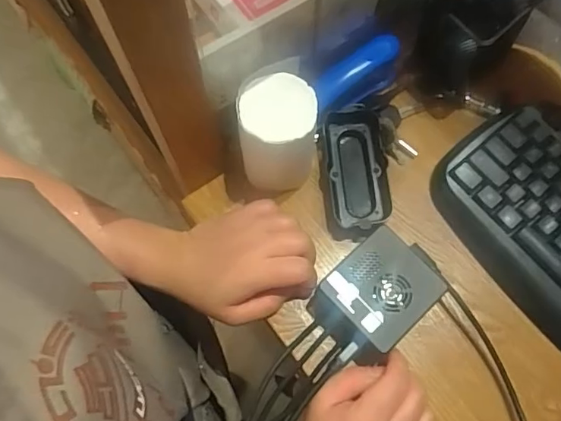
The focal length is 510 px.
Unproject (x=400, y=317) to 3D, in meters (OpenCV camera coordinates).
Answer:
(0.091, 0.081, 0.380)

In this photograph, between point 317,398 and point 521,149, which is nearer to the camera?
point 317,398

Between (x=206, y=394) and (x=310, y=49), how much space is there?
319 millimetres

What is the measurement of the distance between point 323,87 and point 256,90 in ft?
0.309

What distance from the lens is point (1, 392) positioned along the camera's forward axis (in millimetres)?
221

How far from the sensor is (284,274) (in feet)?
1.315

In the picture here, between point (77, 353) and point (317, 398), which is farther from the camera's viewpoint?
point (317, 398)

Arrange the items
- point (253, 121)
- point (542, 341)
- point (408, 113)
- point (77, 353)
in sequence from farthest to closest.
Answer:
point (408, 113), point (542, 341), point (253, 121), point (77, 353)

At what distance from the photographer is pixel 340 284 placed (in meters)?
0.388

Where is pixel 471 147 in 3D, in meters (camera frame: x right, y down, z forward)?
(0.172, -0.056, 0.449)

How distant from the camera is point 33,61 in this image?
1414mm

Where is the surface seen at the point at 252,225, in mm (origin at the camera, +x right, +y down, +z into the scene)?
(-23, 12, 417)

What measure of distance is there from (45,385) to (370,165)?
0.314 m

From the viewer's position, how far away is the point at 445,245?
0.446 m

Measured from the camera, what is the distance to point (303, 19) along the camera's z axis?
37.8 cm

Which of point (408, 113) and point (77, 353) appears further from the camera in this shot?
point (408, 113)

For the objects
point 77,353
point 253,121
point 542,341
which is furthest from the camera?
point 542,341

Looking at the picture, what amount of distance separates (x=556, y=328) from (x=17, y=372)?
1.287 feet

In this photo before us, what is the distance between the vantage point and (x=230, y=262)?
0.405 m

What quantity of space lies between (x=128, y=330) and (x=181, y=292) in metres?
0.069

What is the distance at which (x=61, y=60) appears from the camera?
81.7cm

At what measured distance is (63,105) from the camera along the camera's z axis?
1398mm
